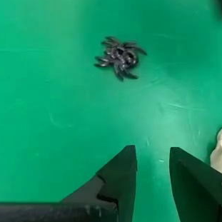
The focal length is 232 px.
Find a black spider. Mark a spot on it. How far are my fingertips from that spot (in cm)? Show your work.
Where the fingertips would meet: at (155, 156), depth ≈ 10.9 cm
Black spider: at (120, 57), depth ≈ 14.9 cm
Forward = object depth − fingertip depth = 14.9 − 10.9 = 4.0 cm
Right of the fingertips ≈ -1.9 cm
Down from the fingertips ≈ -5.7 cm
Straight-line distance = √(forward² + right² + down²) = √(4.0² + (-1.9)² + (-5.7)²) = 7.2 cm
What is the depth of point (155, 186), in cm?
13.3
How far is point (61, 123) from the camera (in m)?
0.139
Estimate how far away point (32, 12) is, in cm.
15.3
